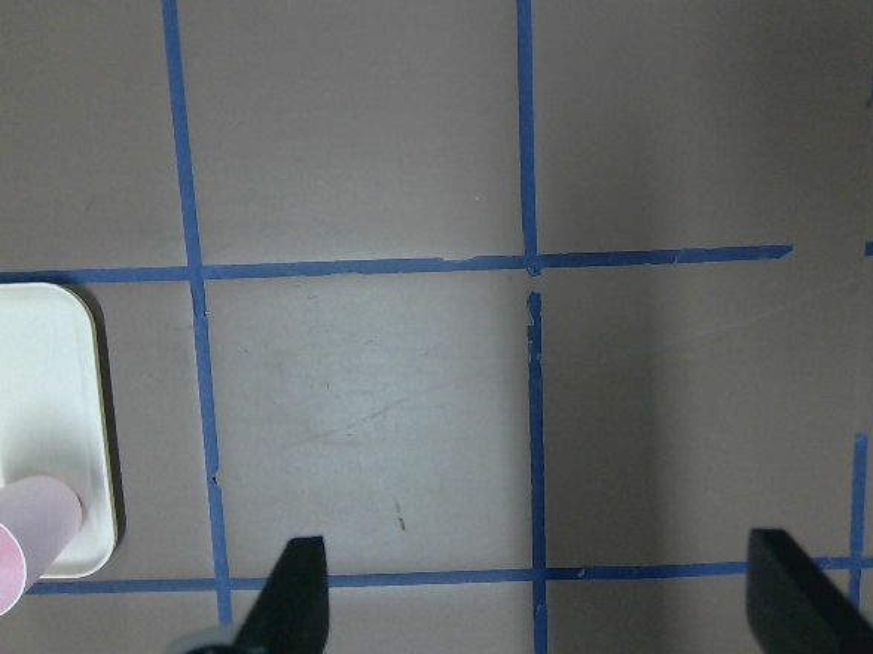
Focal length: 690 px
> Would the gripper have to move left or right to meet the cup seen at <40, 512>?
left
> How far ahead, along the approach direction, is the cup seen at <40, 512> from the gripper fingers, in inches?
11.4
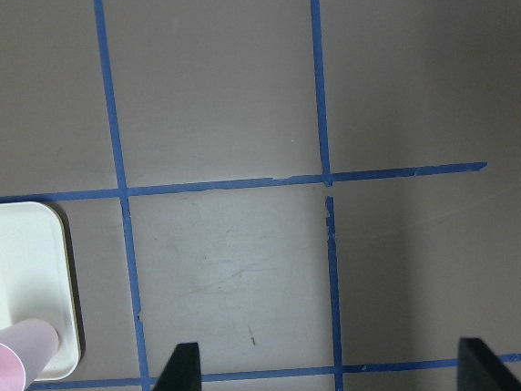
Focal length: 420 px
> Would the gripper have to move left or right to meet the cup seen at <29, 344>?
left
> How far ahead, along the approach direction, is the cup seen at <29, 344> from the gripper fingers, in inches?
11.2
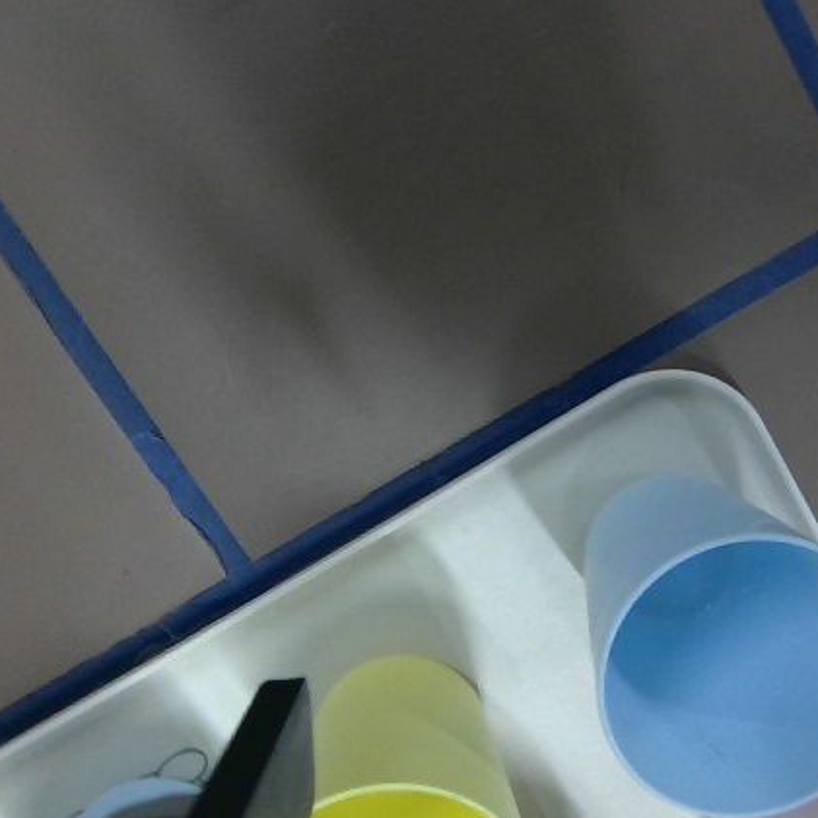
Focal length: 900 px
> Would the gripper have to move left or right to meet the cup seen at <735, 634>?
right
> How far ahead, along the approach direction, is the cup seen at <735, 634> from the gripper fingers, in inches?
4.7
